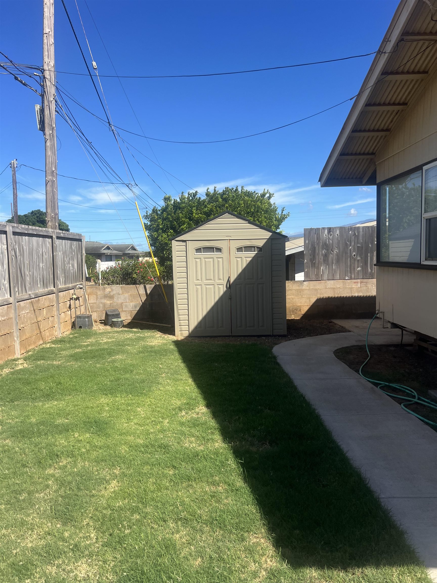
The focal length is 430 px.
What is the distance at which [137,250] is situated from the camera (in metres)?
55.9

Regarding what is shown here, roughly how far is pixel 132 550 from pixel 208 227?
749cm

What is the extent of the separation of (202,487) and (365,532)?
1186 millimetres

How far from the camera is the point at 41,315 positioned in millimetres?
8680

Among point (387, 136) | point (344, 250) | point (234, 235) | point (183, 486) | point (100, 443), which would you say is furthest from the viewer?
point (344, 250)

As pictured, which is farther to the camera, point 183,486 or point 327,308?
point 327,308

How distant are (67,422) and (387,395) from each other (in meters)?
3.83

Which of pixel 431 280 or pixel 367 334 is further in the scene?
pixel 367 334

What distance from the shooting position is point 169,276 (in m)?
14.2

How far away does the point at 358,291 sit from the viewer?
453 inches

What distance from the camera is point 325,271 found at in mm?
11523

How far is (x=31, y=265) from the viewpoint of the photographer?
329 inches

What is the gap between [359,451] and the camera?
3842 millimetres

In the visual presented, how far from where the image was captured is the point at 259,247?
948 cm

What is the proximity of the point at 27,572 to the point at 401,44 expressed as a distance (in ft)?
20.4

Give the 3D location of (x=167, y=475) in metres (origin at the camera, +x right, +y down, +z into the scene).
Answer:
(-0.41, 1.47, 3.41)

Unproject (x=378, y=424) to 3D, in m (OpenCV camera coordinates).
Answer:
(1.68, 1.40, 4.46)

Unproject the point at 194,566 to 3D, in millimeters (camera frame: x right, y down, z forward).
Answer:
(-138, 1573, 2436)

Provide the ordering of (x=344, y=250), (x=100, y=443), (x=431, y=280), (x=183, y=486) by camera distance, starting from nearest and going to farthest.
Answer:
(x=183, y=486) < (x=100, y=443) < (x=431, y=280) < (x=344, y=250)

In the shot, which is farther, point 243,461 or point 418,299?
point 418,299

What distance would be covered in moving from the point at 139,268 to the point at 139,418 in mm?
9019

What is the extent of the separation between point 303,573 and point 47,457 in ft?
7.88

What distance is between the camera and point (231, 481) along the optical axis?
3.31 meters
